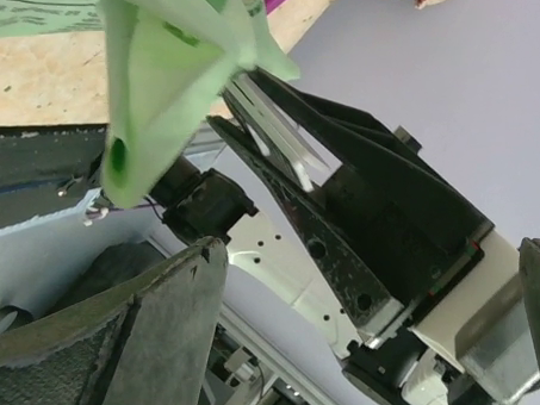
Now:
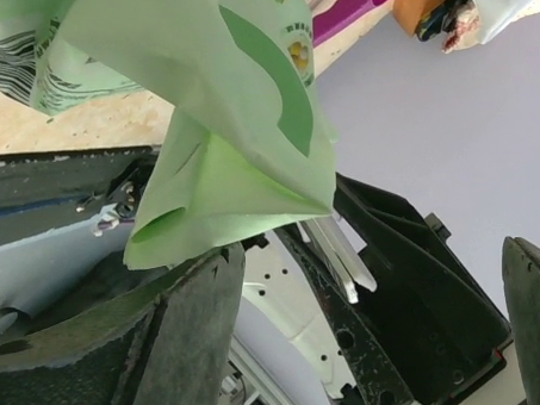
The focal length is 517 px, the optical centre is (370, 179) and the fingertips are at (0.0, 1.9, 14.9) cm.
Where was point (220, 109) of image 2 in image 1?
out of view
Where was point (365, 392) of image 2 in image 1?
[343, 300]
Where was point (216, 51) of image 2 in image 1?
out of view
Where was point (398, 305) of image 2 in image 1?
[372, 215]
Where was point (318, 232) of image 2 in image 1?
[269, 131]
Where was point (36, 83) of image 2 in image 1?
out of view
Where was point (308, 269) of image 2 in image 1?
[270, 182]
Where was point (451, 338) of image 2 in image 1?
[423, 233]
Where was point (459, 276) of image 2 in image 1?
[426, 170]
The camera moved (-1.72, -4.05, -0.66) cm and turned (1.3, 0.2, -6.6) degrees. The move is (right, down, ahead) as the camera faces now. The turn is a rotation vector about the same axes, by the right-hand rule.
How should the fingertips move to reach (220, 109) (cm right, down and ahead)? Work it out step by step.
Same point in image 1: out of view, so can't triangulate
Depth by eye: about 12.9 cm
Right of the camera = (x - centre x) * depth / focal length = (220 - 370) * 12.9 / 517 = -3.7 cm
Down from the camera = (y - centre y) * depth / focal length = (109 - 179) * 12.9 / 517 = -1.7 cm
Offset = (right, down, depth) - fingertips = (-3.7, -1.7, 12.9) - (0.0, 1.9, 14.9) = (-3.7, -3.6, -2.0) cm
Is that point where the fingertips would close? no
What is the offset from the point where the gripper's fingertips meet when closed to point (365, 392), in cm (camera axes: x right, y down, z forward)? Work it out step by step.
Same point in image 1: (343, 300)
Lens distortion: small
With the camera's turn undone = (343, 300) rotated by (-1.3, -0.2, 6.6) degrees = (327, 308)
Parallax in y = 308 - 392 = -84 px
Pixels from centre = 308 - 179 = 129 px
Depth = (focal length * move down - pixels from centre * move ahead) / parallax = (517 * (-4.05) - 129 * (-0.66)) / (-84) = (-2093.85 - (-85.14)) / (-84) = -2008.71 / (-84) = 23.9 cm
Right of the camera = (x - centre x) * depth / focal length = (365 - 370) * 23.9 / 517 = -0.2 cm
Down from the camera = (y - centre y) * depth / focal length = (392 - 179) * 23.9 / 517 = 9.8 cm
Offset = (right, down, depth) - fingertips = (-0.2, 9.8, 23.9) - (0.0, 1.9, 14.9) = (-0.2, 7.9, 9.0) cm
Is that point where the fingertips would close? no
